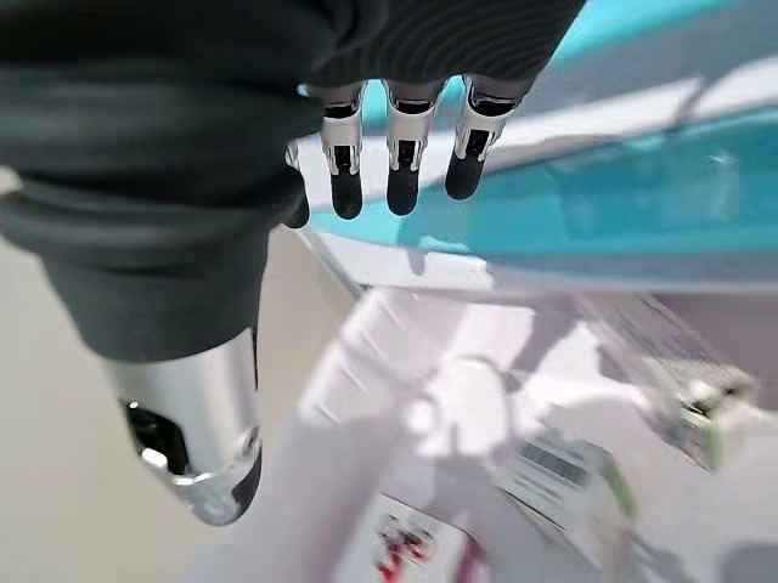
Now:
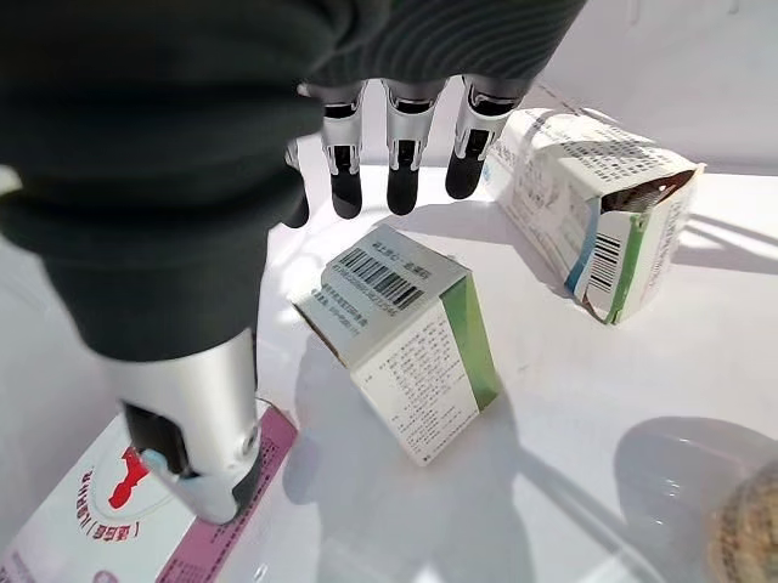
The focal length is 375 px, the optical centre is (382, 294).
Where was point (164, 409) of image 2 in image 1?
on the gripper
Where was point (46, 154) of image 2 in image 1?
on the gripper
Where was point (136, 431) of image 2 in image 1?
on the gripper
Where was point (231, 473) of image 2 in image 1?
on the gripper
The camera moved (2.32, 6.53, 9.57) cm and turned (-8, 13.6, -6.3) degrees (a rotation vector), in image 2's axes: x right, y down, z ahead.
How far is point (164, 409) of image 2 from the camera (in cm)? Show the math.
Same point in image 1: it moves with the camera, so can't triangulate
Depth: about 6.1 cm
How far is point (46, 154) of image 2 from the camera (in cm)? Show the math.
Same point in image 1: it moves with the camera, so can't triangulate
Depth: about 4.0 cm
